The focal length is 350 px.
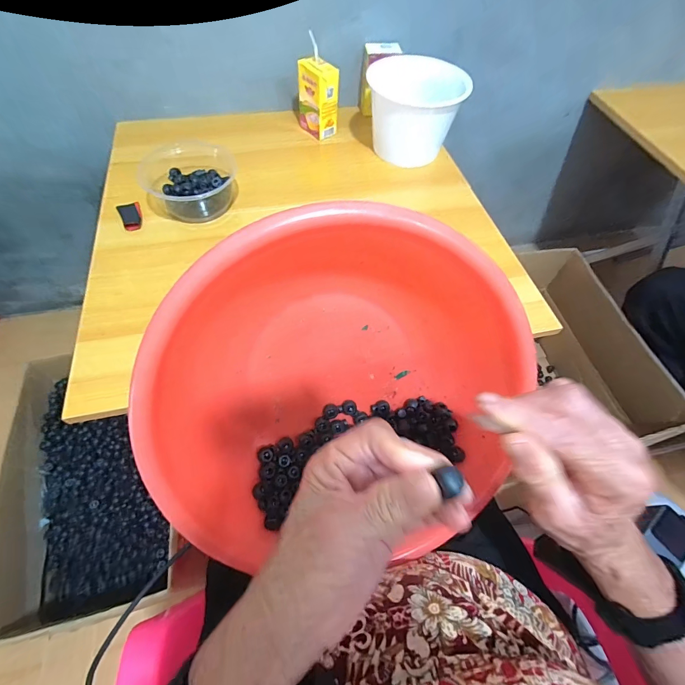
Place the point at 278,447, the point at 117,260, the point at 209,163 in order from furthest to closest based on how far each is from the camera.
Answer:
the point at 209,163 → the point at 117,260 → the point at 278,447

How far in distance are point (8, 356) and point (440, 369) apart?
3.803 ft

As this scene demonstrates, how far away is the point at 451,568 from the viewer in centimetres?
33.8

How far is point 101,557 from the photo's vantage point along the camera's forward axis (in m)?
0.652

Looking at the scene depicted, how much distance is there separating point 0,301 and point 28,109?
0.576 m

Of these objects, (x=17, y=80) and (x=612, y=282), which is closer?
(x=17, y=80)

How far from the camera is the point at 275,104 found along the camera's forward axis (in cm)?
68.5

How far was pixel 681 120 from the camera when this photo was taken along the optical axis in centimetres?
79.7

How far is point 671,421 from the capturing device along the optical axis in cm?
68.9

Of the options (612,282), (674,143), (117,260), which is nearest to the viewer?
(117,260)

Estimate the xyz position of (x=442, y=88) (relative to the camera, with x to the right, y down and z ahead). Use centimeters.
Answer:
(16.1, -41.0, 56.3)

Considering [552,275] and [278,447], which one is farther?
[552,275]

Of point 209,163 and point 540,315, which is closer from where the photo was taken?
point 540,315

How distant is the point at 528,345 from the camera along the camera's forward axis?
1.062 ft

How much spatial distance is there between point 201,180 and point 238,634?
0.542 m

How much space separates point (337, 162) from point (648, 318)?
2.304 ft

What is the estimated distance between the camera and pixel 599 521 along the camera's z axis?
200 mm

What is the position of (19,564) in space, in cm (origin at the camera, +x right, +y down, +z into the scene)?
(-54.8, 37.7, 59.2)

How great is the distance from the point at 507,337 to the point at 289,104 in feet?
2.120

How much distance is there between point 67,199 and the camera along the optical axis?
0.758 m

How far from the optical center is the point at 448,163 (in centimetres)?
62.5

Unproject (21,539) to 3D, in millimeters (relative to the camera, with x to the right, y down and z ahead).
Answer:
(-560, 343, 608)

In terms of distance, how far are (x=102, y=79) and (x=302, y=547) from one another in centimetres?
78.7
